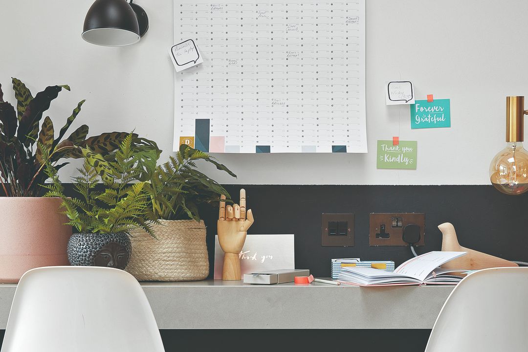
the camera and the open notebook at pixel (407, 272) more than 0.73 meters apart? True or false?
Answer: True.
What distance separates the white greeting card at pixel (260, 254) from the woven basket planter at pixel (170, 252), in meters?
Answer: Just about 0.261 meters.
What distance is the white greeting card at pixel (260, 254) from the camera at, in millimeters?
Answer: Somewhere near 1892 millimeters.
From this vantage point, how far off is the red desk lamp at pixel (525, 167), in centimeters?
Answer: Roughly 178.4 centimeters from the viewpoint.
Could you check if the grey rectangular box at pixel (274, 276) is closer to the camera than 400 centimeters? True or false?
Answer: True.
